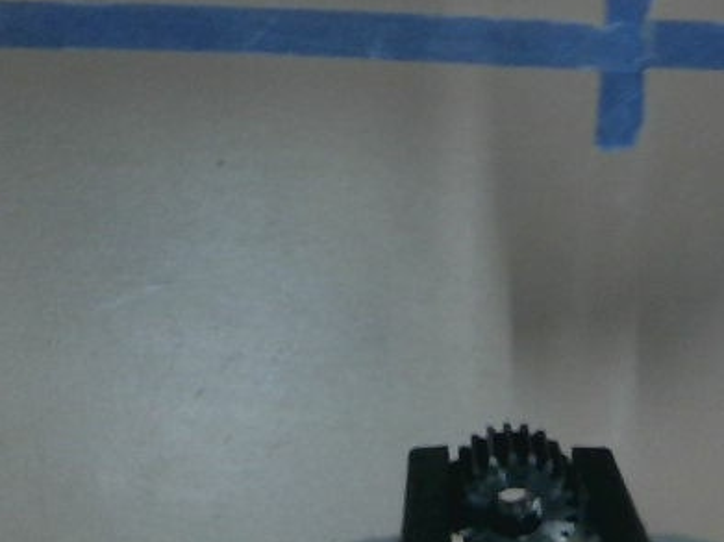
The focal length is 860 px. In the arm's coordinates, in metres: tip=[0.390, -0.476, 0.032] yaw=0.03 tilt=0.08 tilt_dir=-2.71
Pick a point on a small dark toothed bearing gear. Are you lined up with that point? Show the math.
Small dark toothed bearing gear: at (511, 498)
Spot straight below the gripper: (511, 507)
Offset right in the image ≈ 0.000 m
Offset up in the image ≈ 0.007 m
Image right, in the arm's axes = (cos(yaw), sin(yaw)) = (cos(0.03), sin(0.03)) = (1.000, 0.030)
Image up, in the arm's axes = (-sin(yaw), cos(yaw)) = (-0.030, 1.000)
Move = offset right × image right + offset up × image up = 0.000 × (1.000, 0.030) + 0.007 × (-0.030, 1.000) = (0.000, 0.007) m
Target = tip + move = (0.390, -0.476) + (0.000, 0.007) = (0.390, -0.469) m
Length of the move = √(0.000² + 0.007²) = 0.007 m
Lined up (within 0.02 m)? 0.007 < 0.02, so yes
